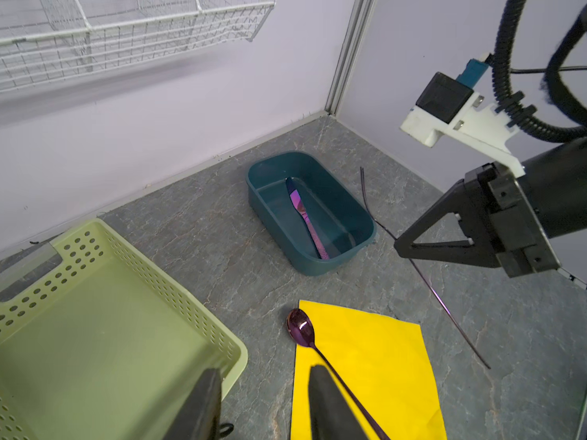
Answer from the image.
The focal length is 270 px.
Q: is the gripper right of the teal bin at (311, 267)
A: No.
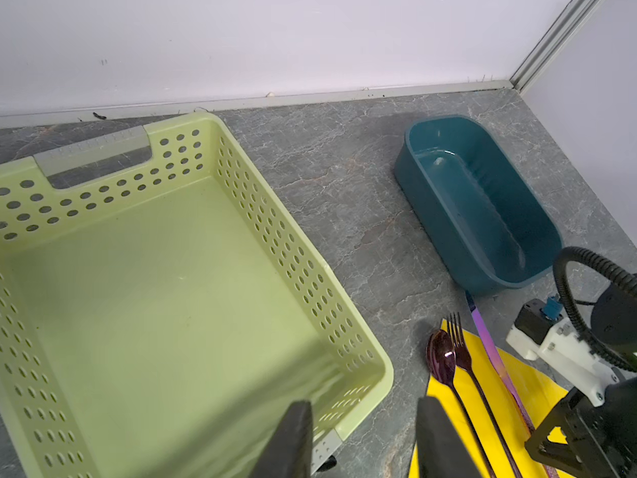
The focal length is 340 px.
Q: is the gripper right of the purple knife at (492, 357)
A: No.
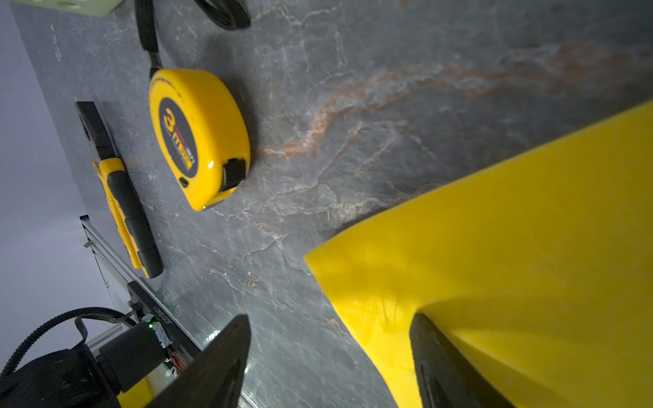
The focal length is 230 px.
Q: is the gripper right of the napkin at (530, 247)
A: No.
